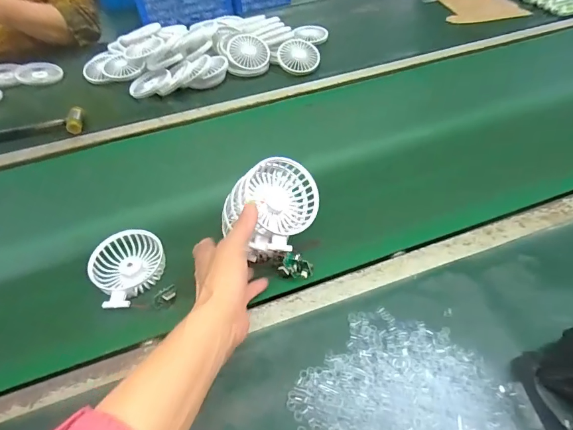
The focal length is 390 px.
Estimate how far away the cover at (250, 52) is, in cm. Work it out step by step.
Edge pixels: (225, 54), (270, 54)
True size ≈ 9.3 cm
Size in pixels = 270 − 225 = 45 px
Depth = focal length × true size ÷ size in pixels = 390 × 9.3 ÷ 45 = 80.6 cm
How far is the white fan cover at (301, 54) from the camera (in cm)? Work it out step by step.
Edge pixels: (276, 56), (320, 56)
True size ≈ 9.2 cm
Size in pixels = 320 − 276 = 44 px
Depth = focal length × true size ÷ size in pixels = 390 × 9.2 ÷ 44 = 81.5 cm
